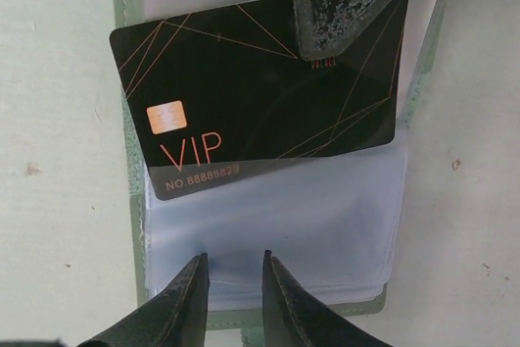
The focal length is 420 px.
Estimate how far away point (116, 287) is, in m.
0.159
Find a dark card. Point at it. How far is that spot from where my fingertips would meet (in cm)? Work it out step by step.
Where the fingertips would meet: pixel (233, 262), depth ≈ 14.9 cm
Dark card: pixel (244, 109), depth ≈ 12.9 cm
Ahead = object depth - fingertip depth = 12.9 - 14.9 = -2.0 cm
Right of the fingertips ≈ 0.4 cm
Down from the fingertips ≈ -4.9 cm
Total distance = sqrt(ahead^2 + right^2 + down^2) = sqrt((-2.0)^2 + 0.4^2 + (-4.9)^2) = 5.3 cm
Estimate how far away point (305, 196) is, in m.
0.148
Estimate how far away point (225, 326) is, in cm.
17.5
